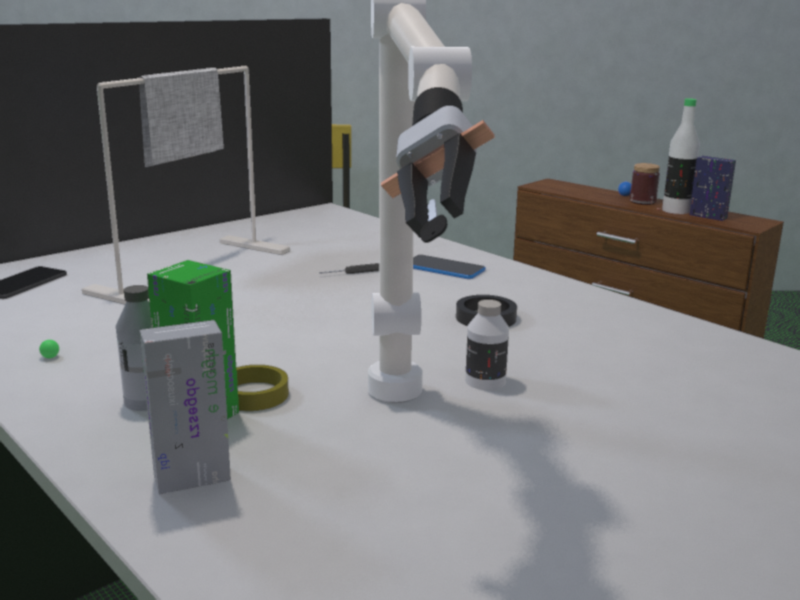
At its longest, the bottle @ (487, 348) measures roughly 0.12 m.
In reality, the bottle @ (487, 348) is 0.05 m wide.
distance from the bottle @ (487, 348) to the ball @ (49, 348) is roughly 0.63 m
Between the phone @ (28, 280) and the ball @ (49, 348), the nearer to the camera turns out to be the ball.
